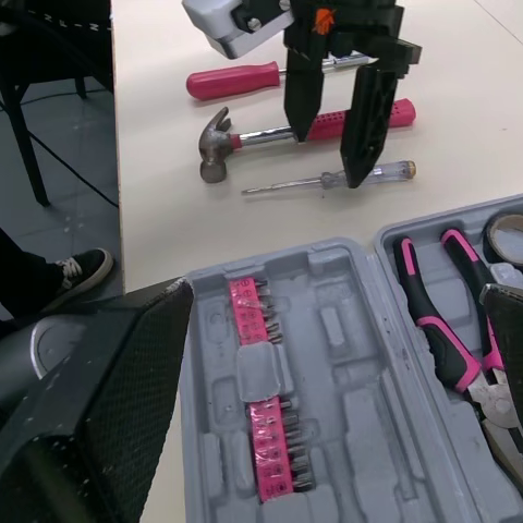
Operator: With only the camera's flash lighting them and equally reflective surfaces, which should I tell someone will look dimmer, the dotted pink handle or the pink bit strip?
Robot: the dotted pink handle
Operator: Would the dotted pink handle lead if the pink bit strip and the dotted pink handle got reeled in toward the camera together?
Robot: no
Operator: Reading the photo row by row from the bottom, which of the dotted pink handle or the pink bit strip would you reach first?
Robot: the pink bit strip
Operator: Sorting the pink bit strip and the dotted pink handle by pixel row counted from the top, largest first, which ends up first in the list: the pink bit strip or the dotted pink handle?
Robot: the pink bit strip
